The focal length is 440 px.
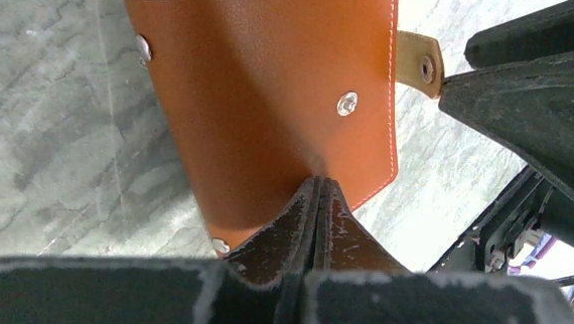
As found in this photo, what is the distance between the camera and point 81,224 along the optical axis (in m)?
0.135

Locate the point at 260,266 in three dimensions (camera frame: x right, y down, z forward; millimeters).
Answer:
(-4, 18, 78)

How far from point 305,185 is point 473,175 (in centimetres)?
19.2

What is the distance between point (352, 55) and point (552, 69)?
5.6 centimetres

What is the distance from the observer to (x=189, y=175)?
137mm

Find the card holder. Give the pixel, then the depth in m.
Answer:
[269, 72], 0.118 m

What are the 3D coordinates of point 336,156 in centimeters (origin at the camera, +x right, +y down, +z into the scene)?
(1.8, -0.2, 15.0)

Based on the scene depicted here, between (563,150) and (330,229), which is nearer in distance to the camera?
(330,229)

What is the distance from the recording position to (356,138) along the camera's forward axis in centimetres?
15.1

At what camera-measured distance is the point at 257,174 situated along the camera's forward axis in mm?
134

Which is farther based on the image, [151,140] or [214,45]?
[151,140]

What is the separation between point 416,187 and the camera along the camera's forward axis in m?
0.242

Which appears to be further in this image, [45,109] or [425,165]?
[425,165]

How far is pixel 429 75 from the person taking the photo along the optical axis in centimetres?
13.4

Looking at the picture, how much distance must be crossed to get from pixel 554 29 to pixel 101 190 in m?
0.143

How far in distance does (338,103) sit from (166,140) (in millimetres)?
55

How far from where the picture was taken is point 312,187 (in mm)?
131

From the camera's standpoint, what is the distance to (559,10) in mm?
117
